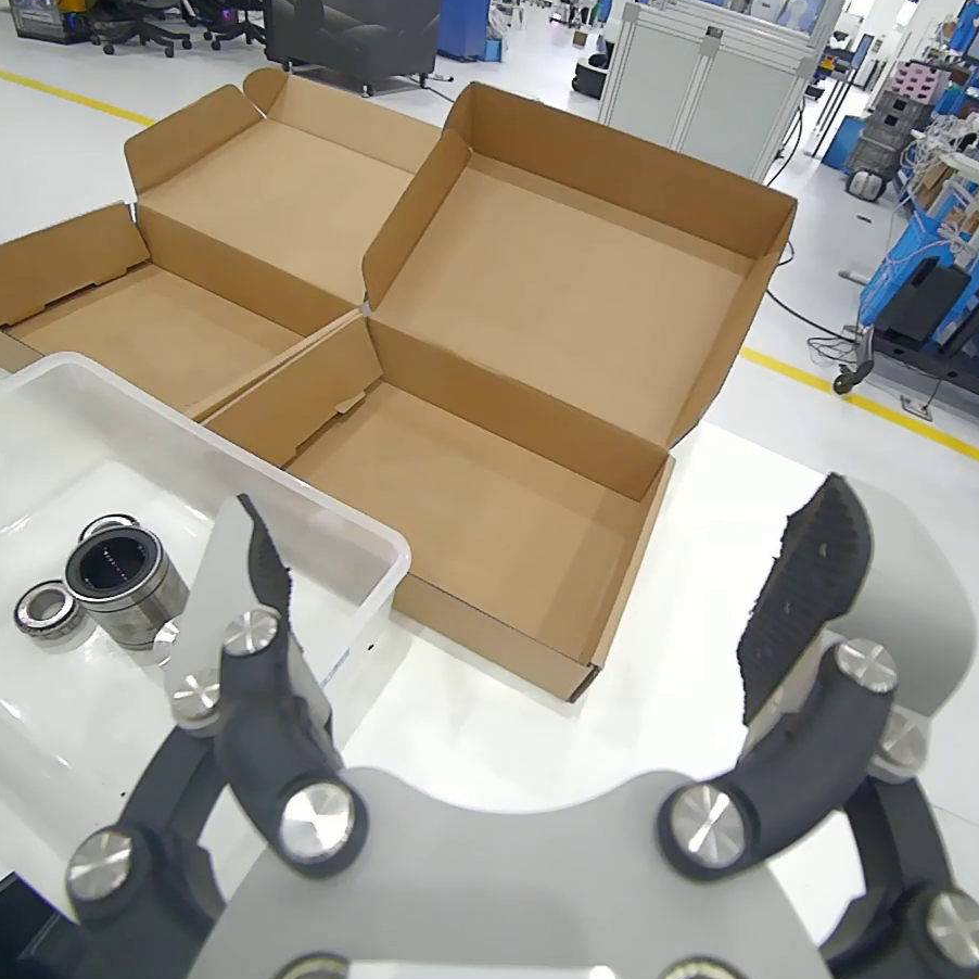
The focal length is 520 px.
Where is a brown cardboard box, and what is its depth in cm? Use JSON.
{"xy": [83, 284], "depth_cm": 51.4}
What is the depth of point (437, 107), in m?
3.270
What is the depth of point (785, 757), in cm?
6.6
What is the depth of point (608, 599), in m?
0.401
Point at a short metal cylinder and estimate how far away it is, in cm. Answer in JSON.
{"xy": [122, 574], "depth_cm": 31.2}
